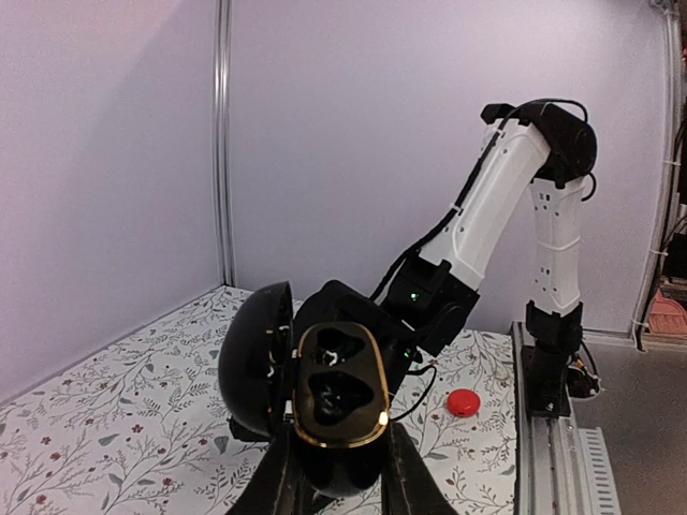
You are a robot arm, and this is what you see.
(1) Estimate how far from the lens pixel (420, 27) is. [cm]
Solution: 64.0 centimetres
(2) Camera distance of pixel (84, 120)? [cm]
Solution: 51.6 centimetres
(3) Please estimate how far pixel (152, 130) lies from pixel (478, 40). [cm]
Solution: 69.1 centimetres
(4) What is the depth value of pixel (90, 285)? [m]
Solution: 0.578 metres
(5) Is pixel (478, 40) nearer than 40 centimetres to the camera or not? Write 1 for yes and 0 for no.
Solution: 0
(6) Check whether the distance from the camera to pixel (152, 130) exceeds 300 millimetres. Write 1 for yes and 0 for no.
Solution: 1
